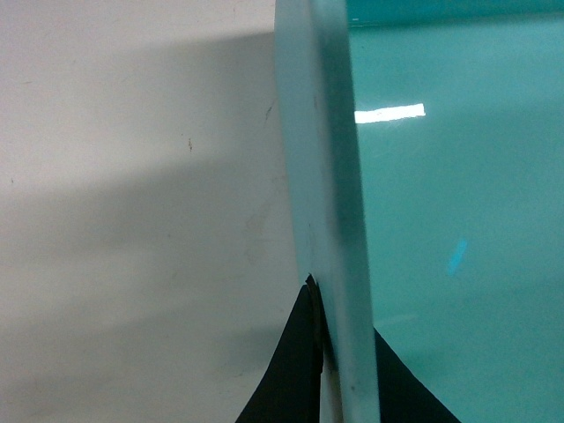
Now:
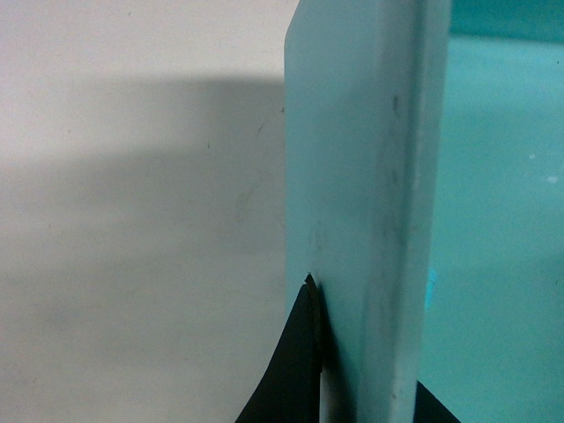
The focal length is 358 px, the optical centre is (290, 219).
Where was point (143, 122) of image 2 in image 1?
[130, 125]
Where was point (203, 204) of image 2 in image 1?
[229, 235]
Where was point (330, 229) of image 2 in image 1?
moved
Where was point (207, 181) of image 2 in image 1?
[232, 200]
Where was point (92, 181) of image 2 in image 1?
[66, 219]
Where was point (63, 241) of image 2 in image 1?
[36, 311]
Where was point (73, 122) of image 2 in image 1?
[31, 136]
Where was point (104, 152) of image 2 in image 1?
[79, 175]
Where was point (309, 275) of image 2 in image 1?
on the gripper
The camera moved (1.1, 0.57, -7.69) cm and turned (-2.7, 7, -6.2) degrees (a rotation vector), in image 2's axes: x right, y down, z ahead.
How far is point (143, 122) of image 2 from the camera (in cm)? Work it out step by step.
Match in image 1: (130, 125)
Lens distortion: small
Corrected for the turn = (130, 125) rotated by (2.7, -7, 6.2) degrees = (85, 79)
Shift in x = 85 - 143 = -58 px
Pixels from centre = 85 - 290 = -205 px
Depth = (focal length * move right - pixels from centre * move ahead) / shift = (358 * 1.1 - (-205) * (-7.69)) / (-58) = (393.8 - 1576.45) / (-58) = -1182.65 / (-58) = 20.4 cm
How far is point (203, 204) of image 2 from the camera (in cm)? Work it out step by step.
Match in image 1: (229, 235)
Lens distortion: small
Corrected for the turn = (229, 235) rotated by (2.7, -7, 6.2) degrees = (182, 209)
Shift in x = 182 - 203 = -21 px
Pixels from centre = 182 - 290 = -108 px
Depth = (focal length * move right - pixels from centre * move ahead) / shift = (358 * 1.1 - (-108) * (-7.69)) / (-21) = (393.8 - 830.52) / (-21) = -436.72 / (-21) = 20.8 cm
